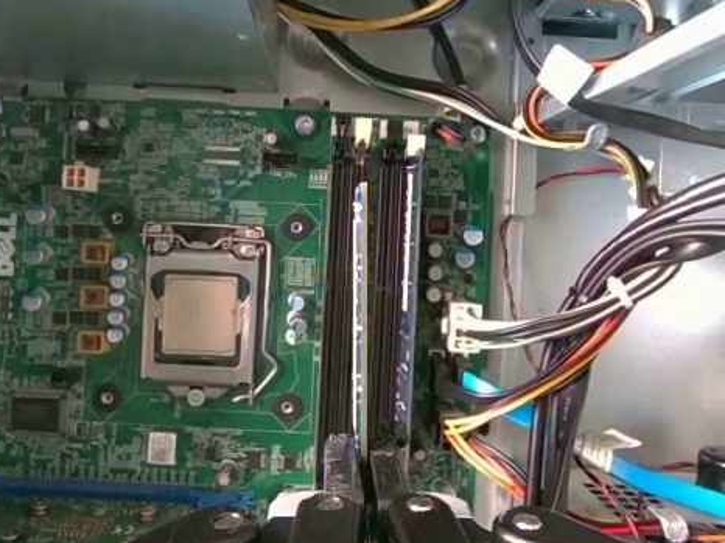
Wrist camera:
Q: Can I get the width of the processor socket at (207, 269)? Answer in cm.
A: about 4.9 cm
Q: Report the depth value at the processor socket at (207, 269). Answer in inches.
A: about 10.0 in
